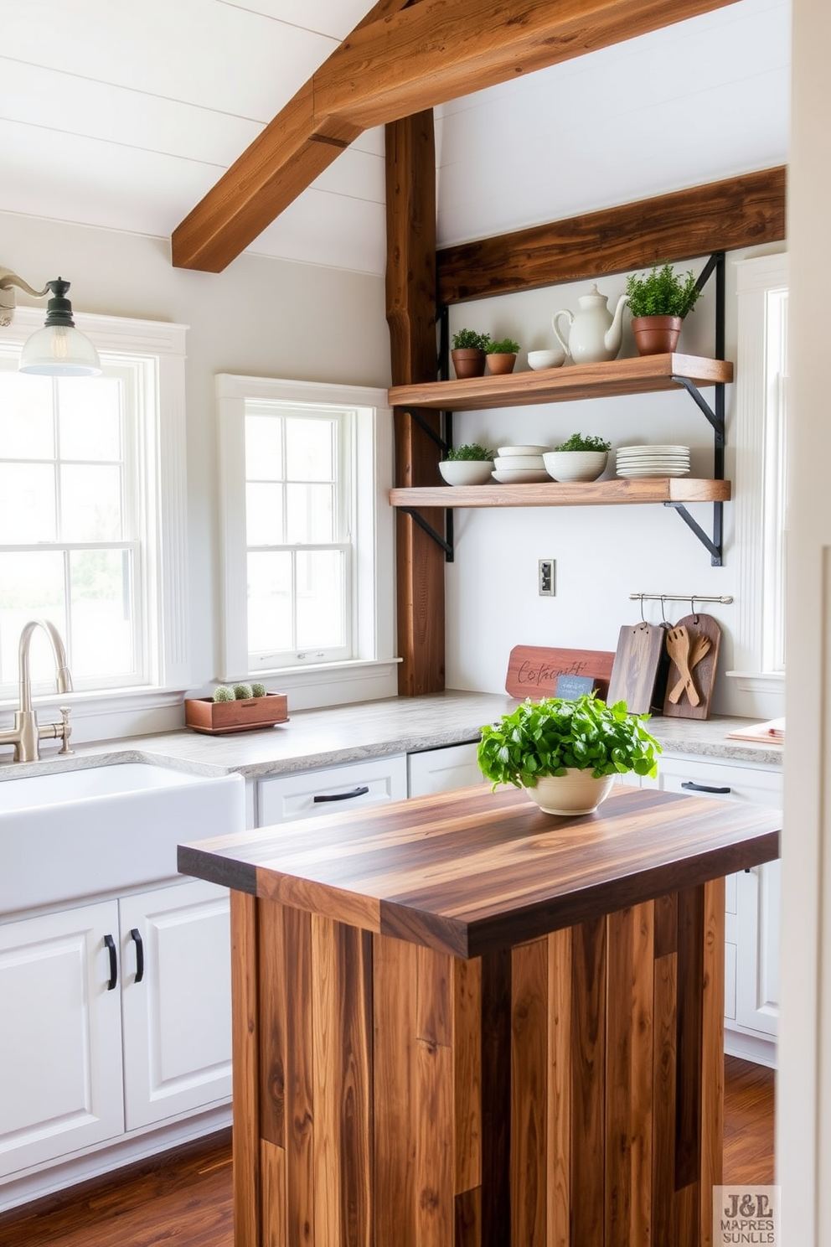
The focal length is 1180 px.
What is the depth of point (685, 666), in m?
3.793
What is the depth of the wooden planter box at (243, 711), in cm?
375.0
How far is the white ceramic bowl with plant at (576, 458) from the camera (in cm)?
387.5
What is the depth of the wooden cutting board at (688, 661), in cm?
378.1
